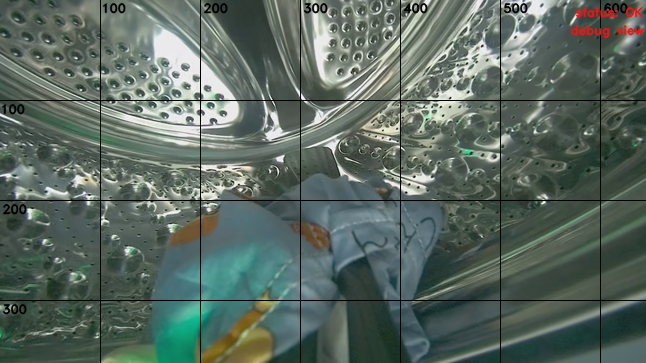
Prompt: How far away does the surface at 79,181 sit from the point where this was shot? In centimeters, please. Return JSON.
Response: {"answer_cm": 24.0}

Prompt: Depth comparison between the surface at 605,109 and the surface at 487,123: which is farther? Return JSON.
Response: {"answer": "surface at 487,123"}

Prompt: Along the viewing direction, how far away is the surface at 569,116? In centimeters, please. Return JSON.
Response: {"answer_cm": 16.4}

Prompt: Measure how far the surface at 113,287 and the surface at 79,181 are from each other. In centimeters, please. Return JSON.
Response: {"answer_cm": 11.6}

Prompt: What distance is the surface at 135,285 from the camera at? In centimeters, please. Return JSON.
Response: {"answer_cm": 20.6}

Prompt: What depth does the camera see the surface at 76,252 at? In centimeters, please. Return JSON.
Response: {"answer_cm": 20.2}

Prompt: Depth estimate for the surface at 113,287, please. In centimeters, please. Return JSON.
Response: {"answer_cm": 19.9}

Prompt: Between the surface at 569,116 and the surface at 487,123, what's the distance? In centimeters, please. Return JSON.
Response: {"answer_cm": 5.4}

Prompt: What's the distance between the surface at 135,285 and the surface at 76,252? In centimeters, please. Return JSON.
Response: {"answer_cm": 5.4}

